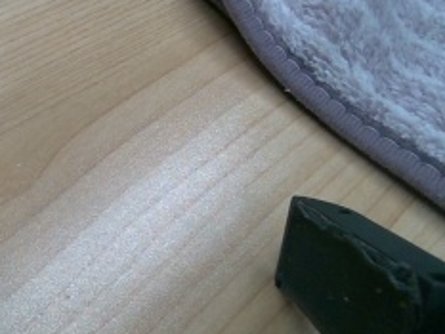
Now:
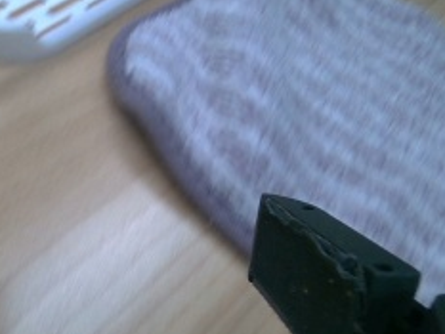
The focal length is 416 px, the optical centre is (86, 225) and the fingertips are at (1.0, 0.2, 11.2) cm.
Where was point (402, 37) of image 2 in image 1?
out of view
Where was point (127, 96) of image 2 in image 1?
out of view
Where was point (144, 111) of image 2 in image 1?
out of view
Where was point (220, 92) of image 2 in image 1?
out of view
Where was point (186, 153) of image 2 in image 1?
[261, 17]
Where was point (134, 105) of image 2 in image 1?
out of view
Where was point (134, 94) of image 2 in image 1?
out of view
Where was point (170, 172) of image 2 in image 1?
[243, 38]
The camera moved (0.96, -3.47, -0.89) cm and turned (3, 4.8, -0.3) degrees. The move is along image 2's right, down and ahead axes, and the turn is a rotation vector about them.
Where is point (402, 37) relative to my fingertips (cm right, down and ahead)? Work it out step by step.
In image 1: out of view, so can't triangulate
Depth ≈ 19.9 cm
Right of the camera ≈ 15.3 cm
Down from the camera ≈ -9.1 cm
Offset = (right, down, depth) − fingertips = (15.3, -9.1, 19.9) − (1.0, 0.2, 11.2) = (14.3, -9.3, 8.7) cm
If I closed now, would that point be between the fingertips? no
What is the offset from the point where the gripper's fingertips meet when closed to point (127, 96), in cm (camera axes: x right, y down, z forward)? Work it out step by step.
In image 1: out of view, so can't triangulate
Depth ≈ 16.0 cm
Right of the camera = (x − centre x) × depth / focal length = (127 − 86) × 16.0 / 416 = 1.6 cm
Down from the camera = (y − centre y) × depth / focal length = (96 − 225) × 16.0 / 416 = -5.0 cm
Offset = (right, down, depth) − fingertips = (1.6, -5.0, 16.0) − (1.0, 0.2, 11.2) = (0.6, -5.2, 4.8) cm
If I closed now, would that point be between the fingertips? no
